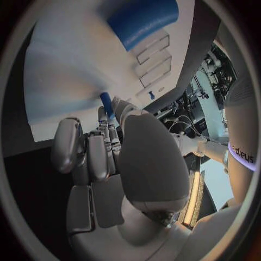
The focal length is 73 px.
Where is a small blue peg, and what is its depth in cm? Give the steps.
Pixel: (107, 104)
Edge pixels: (103, 92), (112, 118)
Span in pixels = √((112 − 103)² + (118 − 92)²) = 28 px
Real span ≈ 4.5 cm
Depth = focal length × real span ÷ span in pixels = 73 × 4.5 ÷ 28 = 11.7 cm
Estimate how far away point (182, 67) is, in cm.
15.8
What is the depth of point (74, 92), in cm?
9.5
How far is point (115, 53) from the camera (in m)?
0.076
